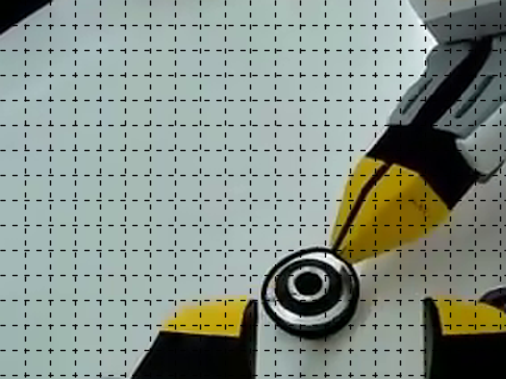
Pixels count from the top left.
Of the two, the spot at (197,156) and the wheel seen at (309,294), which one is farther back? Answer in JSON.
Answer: {"result": "spot at (197,156)"}
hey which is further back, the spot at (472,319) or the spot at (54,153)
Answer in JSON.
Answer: {"result": "spot at (54,153)"}
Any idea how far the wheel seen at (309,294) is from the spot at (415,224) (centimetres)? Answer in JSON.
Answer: {"result_cm": 5.9}
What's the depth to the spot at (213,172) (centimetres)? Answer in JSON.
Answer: {"result_cm": 26.9}
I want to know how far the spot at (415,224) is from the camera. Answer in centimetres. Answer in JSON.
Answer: {"result_cm": 14.5}
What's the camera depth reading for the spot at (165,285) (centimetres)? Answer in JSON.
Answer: {"result_cm": 20.9}
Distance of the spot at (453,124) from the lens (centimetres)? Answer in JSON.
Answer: {"result_cm": 13.6}
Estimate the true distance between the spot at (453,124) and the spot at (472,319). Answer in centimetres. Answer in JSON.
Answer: {"result_cm": 8.4}
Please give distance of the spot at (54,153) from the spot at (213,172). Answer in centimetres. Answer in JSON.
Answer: {"result_cm": 16.8}
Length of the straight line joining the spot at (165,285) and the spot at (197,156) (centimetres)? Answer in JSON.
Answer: {"result_cm": 10.9}
